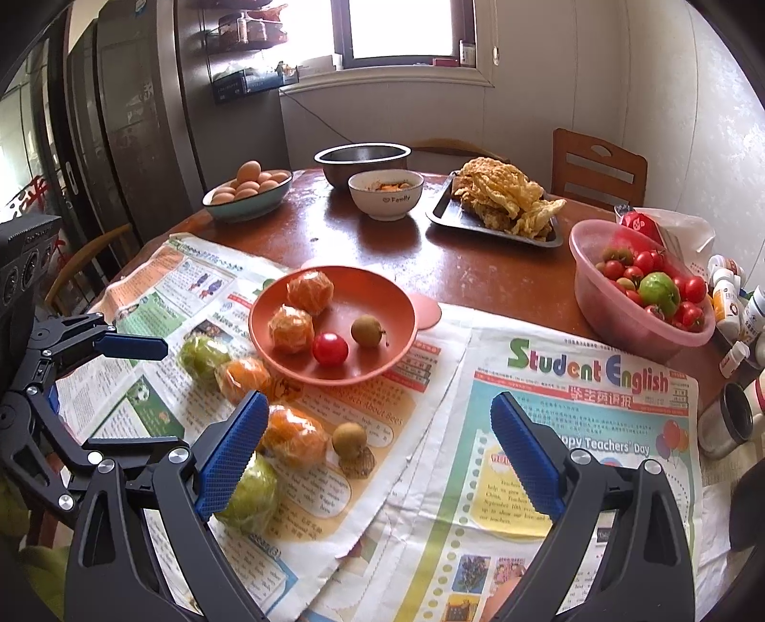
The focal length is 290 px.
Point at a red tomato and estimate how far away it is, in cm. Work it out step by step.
Pixel: (330, 348)
Edge pixels: (311, 349), (348, 349)
Apparent size = 348 - 311 = 37 px
Actual size ≈ 2.9 cm
Depth = focal length × actual size / apparent size = 290 × 2.9 / 37 = 22.7 cm
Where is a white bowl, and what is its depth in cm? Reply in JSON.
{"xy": [381, 206], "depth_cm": 39.3}
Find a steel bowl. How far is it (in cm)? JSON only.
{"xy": [333, 162], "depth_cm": 46.1}
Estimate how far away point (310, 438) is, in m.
0.159
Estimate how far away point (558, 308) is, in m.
0.275
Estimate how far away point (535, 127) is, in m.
0.882
